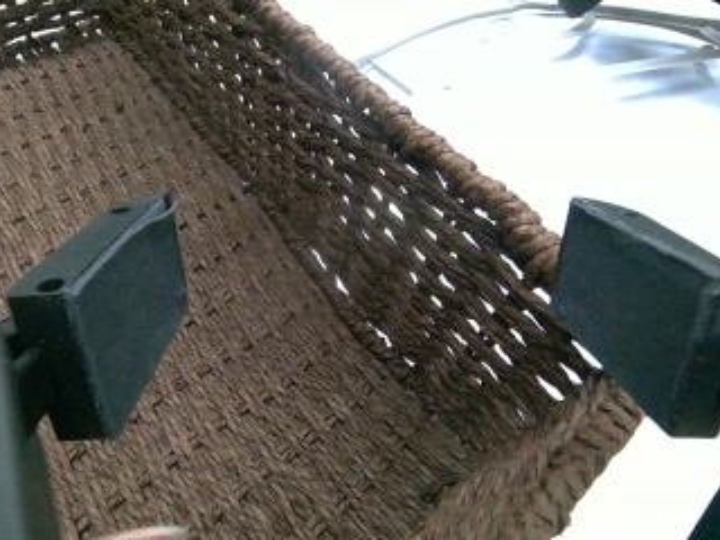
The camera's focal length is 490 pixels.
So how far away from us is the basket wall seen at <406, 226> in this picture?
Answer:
17.0cm
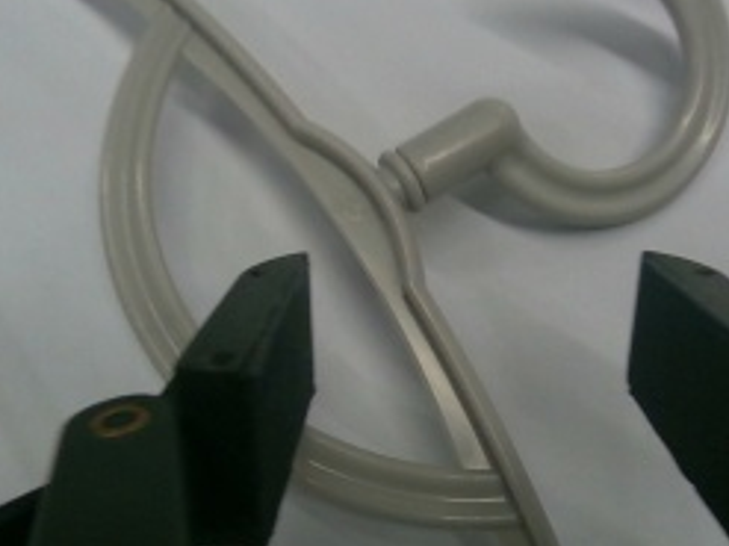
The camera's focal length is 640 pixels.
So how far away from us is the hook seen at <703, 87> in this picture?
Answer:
14.3cm
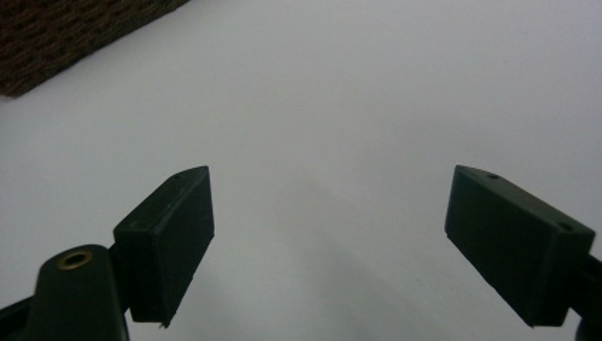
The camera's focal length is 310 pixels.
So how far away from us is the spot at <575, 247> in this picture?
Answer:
6.4cm
